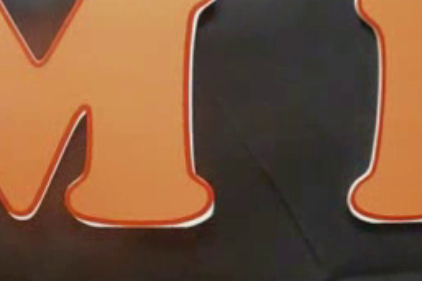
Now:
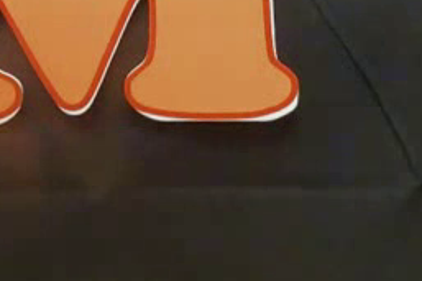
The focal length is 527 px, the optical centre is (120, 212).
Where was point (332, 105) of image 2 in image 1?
[245, 211]
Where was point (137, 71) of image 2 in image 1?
[75, 183]
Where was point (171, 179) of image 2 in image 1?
[104, 275]
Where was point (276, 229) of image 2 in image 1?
out of view
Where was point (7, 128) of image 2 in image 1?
out of view
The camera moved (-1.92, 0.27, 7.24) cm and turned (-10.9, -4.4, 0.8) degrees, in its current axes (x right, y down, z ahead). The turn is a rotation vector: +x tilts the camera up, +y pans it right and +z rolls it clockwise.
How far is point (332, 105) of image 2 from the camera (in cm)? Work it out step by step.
Match in image 1: (245, 211)
Lens distortion: too large to triangulate
Depth by eye ≈ 41.5 cm
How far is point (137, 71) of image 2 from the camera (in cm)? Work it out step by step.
Match in image 1: (75, 183)
Lens distortion: too large to triangulate
Depth by eye ≈ 41.8 cm
